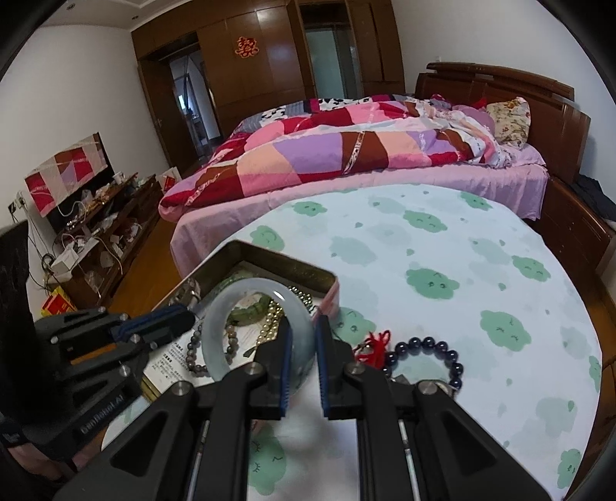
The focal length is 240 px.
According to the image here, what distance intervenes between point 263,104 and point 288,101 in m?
0.329

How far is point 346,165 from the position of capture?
0.795 metres

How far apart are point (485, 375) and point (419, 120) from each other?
124.8cm

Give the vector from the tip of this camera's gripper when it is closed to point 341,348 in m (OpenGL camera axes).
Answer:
(0.016, 0.001, 0.037)

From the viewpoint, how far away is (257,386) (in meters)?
0.073

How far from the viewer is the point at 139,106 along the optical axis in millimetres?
1989

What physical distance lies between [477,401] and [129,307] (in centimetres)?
160.9

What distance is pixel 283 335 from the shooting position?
10.1 centimetres

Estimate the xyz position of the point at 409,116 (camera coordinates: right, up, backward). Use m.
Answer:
(0.592, 0.799, -1.006)

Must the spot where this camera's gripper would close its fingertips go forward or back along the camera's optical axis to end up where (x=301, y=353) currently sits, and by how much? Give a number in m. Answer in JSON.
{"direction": "back", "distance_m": 0.024}

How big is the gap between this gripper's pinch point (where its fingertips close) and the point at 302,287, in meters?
0.139

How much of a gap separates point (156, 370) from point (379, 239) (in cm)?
32.2

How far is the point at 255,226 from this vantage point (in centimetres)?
37.9

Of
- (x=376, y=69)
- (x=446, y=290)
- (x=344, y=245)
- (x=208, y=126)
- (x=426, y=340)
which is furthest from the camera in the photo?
(x=208, y=126)

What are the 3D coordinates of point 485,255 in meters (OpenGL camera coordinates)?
(0.249, 0.010, -0.246)

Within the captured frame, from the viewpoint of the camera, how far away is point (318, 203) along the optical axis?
15.73 inches

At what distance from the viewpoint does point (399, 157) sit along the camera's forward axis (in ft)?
2.590

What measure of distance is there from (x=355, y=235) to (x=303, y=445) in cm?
27.0

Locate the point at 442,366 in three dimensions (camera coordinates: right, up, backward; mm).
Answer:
(130, -95, -174)

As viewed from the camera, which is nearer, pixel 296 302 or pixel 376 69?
pixel 296 302

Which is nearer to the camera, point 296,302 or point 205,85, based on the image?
point 296,302

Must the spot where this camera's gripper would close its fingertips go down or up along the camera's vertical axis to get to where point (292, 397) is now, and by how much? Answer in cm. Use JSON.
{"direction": "down", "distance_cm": 8.1}

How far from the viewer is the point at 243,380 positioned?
0.234 feet

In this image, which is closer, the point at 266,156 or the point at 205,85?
the point at 266,156

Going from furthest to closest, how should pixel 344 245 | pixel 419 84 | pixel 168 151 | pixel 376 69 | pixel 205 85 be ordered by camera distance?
pixel 205 85 > pixel 168 151 > pixel 376 69 > pixel 419 84 > pixel 344 245

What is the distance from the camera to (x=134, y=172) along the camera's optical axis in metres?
2.058

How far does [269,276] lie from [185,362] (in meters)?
0.142
